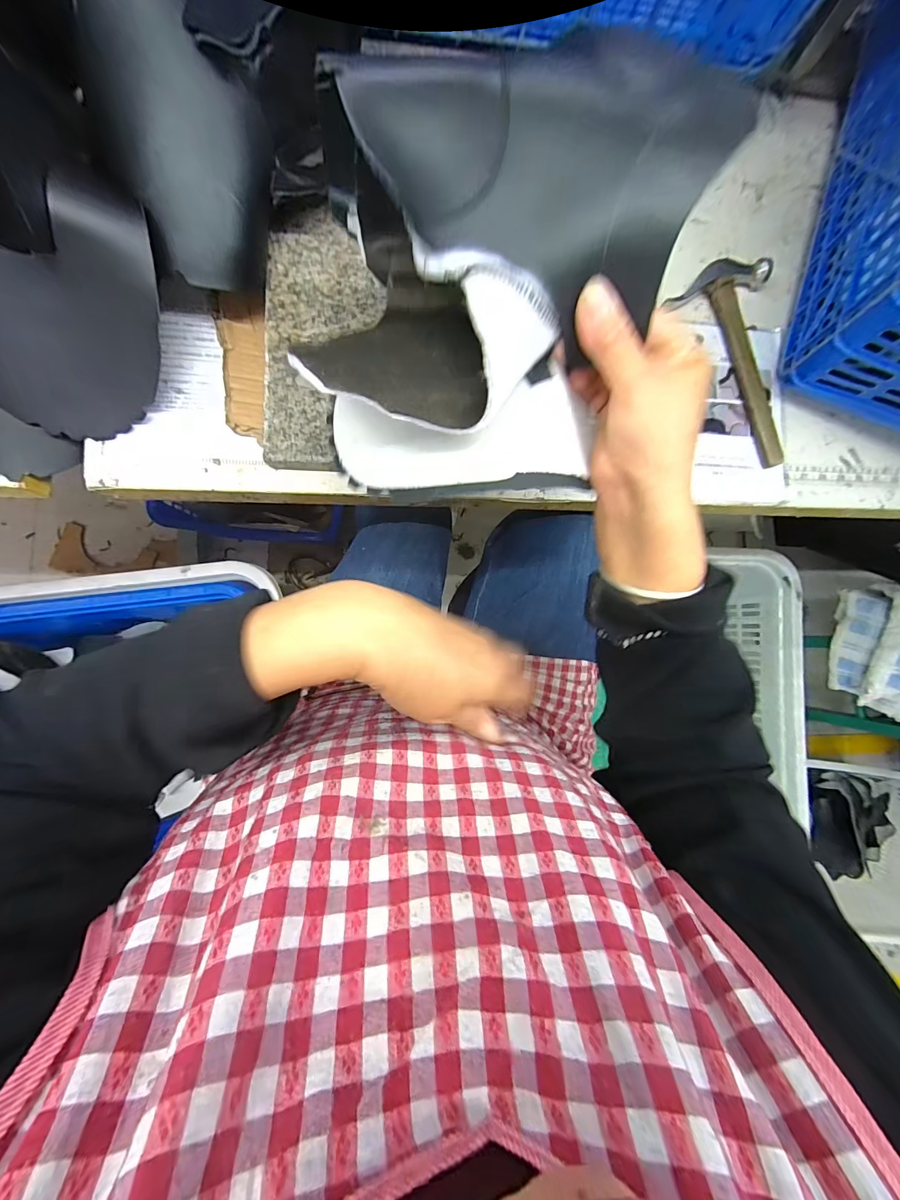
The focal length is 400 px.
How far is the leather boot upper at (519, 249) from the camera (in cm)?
23.2
